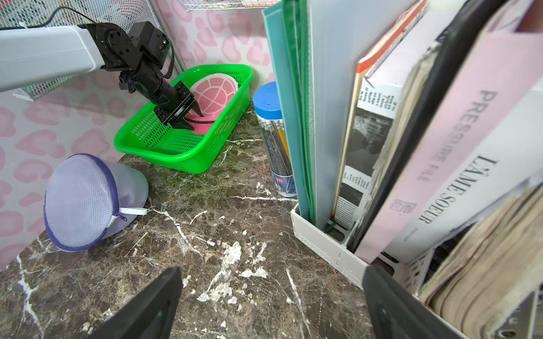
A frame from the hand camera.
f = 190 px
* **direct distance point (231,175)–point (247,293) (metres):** 0.240
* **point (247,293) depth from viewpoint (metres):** 0.309
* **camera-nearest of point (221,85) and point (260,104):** point (260,104)
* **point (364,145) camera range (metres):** 0.198
